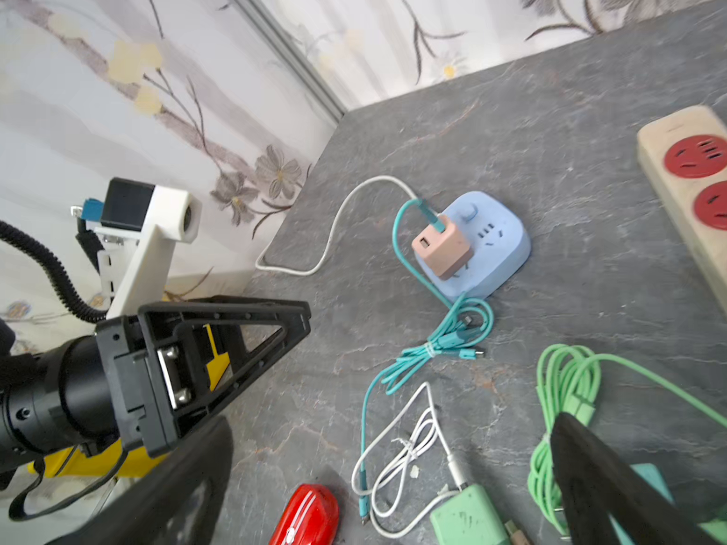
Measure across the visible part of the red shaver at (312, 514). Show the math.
Physical span ≈ 5.0 cm
Endpoints: (282, 514), (339, 514)
Apparent span = 339 - 282 = 57 px
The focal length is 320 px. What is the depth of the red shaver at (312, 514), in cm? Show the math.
Distance from the camera = focal length * physical span / apparent span = 320 * 5.0 / 57 = 28.1 cm
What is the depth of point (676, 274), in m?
0.23
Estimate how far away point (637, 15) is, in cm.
37.9
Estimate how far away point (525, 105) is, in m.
0.40
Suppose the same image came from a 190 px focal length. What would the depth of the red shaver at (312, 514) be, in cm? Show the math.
Distance from the camera = focal length * physical span / apparent span = 190 * 5.0 / 57 = 16.7 cm
